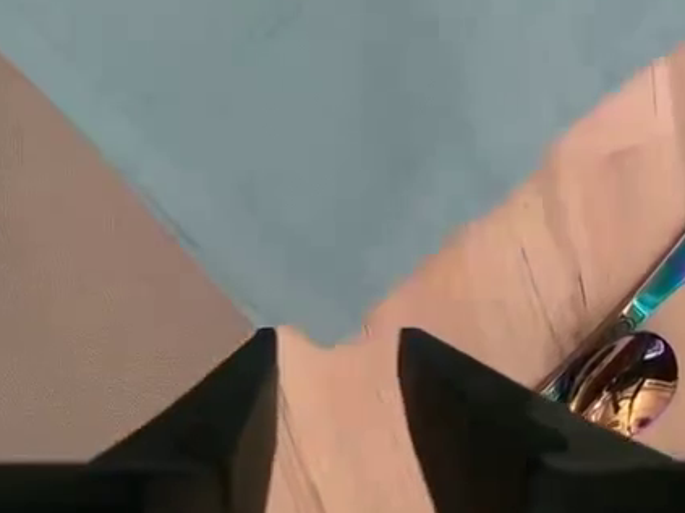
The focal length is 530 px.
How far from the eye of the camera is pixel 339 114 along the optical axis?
0.204 meters

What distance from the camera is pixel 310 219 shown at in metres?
0.213

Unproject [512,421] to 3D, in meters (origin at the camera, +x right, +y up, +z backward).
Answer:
(0.021, -0.021, -0.069)

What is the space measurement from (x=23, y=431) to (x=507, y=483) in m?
0.237

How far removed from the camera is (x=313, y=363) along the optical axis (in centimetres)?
22.8

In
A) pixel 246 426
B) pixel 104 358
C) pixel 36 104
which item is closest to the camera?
pixel 246 426

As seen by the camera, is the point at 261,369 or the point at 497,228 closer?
the point at 261,369

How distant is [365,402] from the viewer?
0.766 feet

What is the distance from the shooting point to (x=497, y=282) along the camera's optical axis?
0.225m

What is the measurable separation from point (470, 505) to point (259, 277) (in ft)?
0.501

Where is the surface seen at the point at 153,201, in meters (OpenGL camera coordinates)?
(-0.077, 0.022, -0.206)

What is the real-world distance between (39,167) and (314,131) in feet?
0.367

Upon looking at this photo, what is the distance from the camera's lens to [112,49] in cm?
19.2

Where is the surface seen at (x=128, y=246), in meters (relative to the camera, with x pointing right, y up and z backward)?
(-0.089, 0.004, -0.210)

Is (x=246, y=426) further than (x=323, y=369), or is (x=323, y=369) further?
(x=323, y=369)

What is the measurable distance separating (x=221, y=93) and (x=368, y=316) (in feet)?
0.355

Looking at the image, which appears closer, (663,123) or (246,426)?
(246,426)

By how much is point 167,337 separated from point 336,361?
73mm

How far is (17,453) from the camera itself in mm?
229

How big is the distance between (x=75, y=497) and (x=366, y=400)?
0.682 ft

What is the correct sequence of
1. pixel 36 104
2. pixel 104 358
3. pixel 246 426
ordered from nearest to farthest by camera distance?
pixel 246 426 → pixel 36 104 → pixel 104 358

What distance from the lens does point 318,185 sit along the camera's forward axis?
0.210m

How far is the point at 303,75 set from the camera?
200 millimetres
